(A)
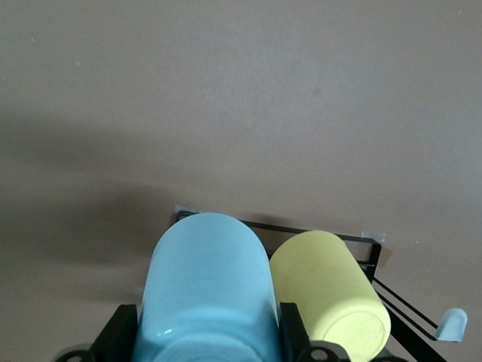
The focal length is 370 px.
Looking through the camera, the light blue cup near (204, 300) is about 131 millimetres away.
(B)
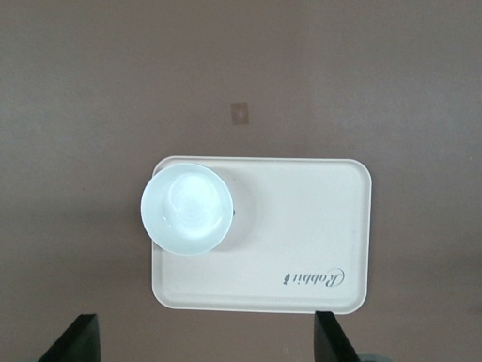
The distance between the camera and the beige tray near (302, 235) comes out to 519 millimetres.
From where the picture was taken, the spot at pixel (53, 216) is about 524 millimetres away.
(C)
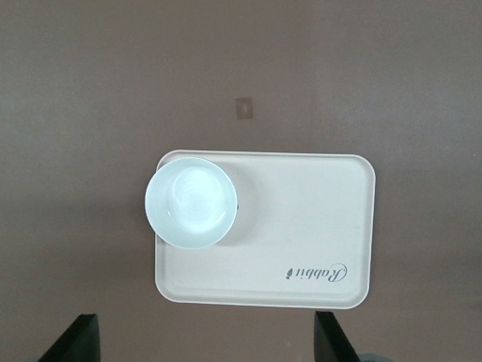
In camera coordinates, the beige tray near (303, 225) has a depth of 520 millimetres.
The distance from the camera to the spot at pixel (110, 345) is 539 millimetres.
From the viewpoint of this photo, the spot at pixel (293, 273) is 526 millimetres away.
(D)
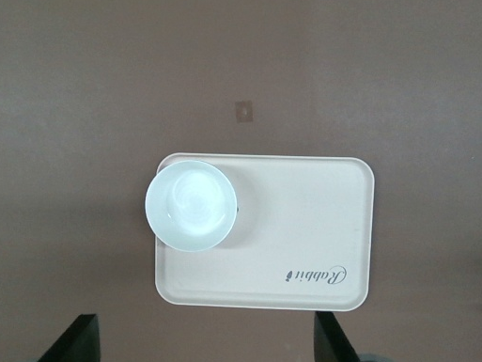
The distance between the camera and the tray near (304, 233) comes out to 523 millimetres.
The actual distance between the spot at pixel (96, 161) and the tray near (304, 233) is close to 318 millimetres.
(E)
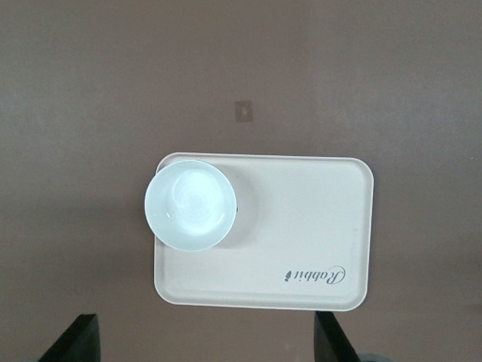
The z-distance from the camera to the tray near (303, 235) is 523 millimetres.
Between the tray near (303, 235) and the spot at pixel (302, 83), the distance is 215 millimetres.
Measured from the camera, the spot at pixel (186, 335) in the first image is 121 millimetres away.
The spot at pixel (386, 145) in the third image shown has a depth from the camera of 511 millimetres.
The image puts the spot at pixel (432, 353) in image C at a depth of 532 millimetres.
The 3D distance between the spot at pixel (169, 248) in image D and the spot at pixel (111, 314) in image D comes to 136 millimetres.
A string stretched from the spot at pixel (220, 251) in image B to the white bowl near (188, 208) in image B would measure 79 millimetres.
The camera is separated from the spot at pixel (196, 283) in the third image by 529 millimetres.
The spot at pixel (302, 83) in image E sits 510 millimetres from the camera.
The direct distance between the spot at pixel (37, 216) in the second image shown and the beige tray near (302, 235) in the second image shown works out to 388 millimetres.
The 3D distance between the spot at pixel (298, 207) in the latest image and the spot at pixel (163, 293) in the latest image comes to 234 millimetres.
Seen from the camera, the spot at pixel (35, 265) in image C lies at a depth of 532 millimetres.
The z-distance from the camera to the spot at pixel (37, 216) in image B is 524 millimetres.
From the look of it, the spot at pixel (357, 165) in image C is 512 millimetres from the camera.
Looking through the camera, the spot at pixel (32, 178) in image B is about 521 millimetres away.
